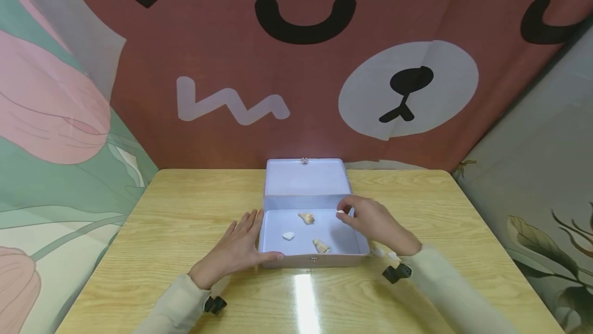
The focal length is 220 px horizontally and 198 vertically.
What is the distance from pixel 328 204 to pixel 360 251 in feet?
0.494

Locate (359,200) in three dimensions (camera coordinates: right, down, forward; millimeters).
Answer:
(133, 76, 451)

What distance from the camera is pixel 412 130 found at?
0.628m

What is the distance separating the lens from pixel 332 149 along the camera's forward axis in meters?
0.695

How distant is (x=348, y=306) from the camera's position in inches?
17.87

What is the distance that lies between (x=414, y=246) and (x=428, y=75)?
1.396 ft

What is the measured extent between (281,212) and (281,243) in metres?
0.096

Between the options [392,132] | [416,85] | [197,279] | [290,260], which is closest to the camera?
[197,279]

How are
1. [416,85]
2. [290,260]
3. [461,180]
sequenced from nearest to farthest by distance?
[290,260] → [416,85] → [461,180]

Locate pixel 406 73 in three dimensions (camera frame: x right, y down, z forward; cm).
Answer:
(25.8, -23.9, 50.3)

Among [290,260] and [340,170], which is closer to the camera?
[290,260]

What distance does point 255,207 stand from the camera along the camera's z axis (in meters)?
0.645

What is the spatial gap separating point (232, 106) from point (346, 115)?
0.299 meters

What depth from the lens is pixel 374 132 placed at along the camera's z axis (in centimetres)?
62.9

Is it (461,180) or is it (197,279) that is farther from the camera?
(461,180)

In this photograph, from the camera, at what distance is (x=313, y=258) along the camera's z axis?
477mm

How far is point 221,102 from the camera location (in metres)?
0.551

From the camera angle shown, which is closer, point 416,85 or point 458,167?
point 416,85

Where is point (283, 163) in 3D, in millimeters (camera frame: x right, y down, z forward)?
(-37, -13, 717)

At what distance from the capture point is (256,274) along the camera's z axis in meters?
0.508

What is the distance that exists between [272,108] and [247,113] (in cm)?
6.9

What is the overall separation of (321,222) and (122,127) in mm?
600

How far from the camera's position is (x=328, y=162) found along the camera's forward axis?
71.5 cm
